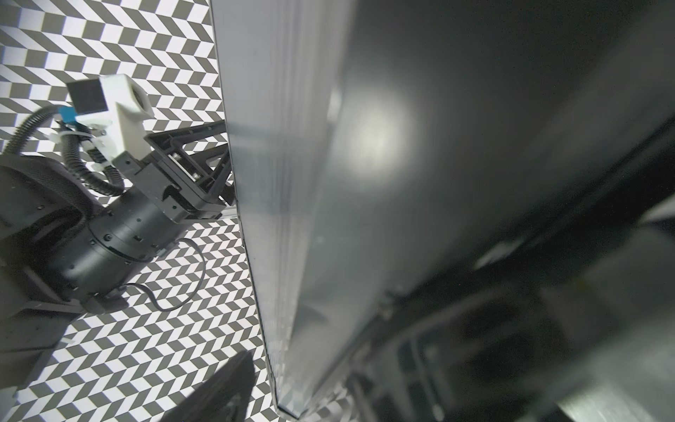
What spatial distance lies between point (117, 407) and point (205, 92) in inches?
26.13

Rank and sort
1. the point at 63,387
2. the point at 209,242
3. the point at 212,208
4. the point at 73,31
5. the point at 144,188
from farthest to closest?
the point at 209,242, the point at 63,387, the point at 73,31, the point at 212,208, the point at 144,188

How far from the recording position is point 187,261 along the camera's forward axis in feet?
2.16

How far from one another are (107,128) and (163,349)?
0.56 m

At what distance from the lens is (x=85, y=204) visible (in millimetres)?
207

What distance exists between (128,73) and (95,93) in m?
0.37

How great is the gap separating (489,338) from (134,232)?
27.5cm

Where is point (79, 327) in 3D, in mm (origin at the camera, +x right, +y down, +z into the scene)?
(-565, 223, 508)

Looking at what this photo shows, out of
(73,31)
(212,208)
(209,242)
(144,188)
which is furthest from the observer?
(209,242)

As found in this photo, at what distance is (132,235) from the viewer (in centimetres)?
21.4

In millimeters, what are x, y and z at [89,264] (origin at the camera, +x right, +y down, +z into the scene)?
(-225, 41, 210)

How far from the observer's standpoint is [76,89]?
0.20 m

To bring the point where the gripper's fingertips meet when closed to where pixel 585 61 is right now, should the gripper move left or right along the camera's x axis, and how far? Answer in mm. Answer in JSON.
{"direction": "right", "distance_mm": 47}

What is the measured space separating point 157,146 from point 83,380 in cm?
59.8

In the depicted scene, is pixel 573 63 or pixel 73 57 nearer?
pixel 573 63

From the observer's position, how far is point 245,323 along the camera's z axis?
66.6 cm

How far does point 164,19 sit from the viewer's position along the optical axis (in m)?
0.44

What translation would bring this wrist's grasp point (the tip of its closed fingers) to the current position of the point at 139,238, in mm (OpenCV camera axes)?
(-190, -31, 125)

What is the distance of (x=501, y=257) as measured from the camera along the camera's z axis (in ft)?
0.22

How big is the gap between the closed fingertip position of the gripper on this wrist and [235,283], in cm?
69.0

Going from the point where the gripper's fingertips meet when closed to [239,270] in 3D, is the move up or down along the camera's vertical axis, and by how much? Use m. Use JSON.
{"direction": "down", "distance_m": 0.105}

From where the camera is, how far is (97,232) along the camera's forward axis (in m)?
0.21

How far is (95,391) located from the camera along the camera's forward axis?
489mm

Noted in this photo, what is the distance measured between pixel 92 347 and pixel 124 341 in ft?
0.17

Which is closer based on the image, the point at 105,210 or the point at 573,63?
the point at 573,63

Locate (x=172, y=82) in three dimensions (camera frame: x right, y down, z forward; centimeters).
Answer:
(-36.4, -26.6, 50.6)
